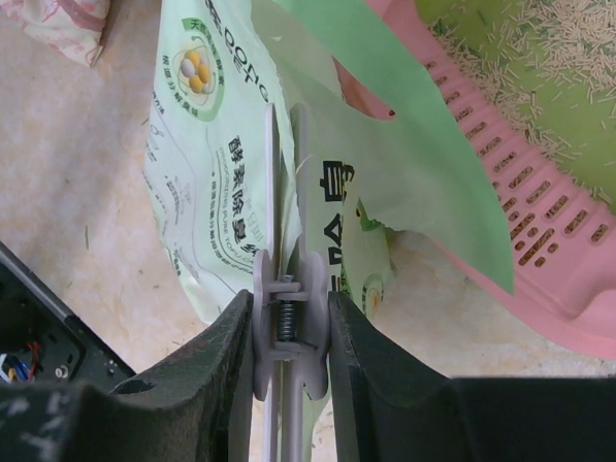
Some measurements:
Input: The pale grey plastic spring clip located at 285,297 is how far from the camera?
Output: 133mm
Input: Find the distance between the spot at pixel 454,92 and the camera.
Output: 260mm
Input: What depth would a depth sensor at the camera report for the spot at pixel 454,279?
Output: 341mm
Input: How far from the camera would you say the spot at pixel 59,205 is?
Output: 515mm
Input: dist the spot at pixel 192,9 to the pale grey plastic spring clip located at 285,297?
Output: 151mm
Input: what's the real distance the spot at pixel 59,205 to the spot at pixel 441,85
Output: 449mm
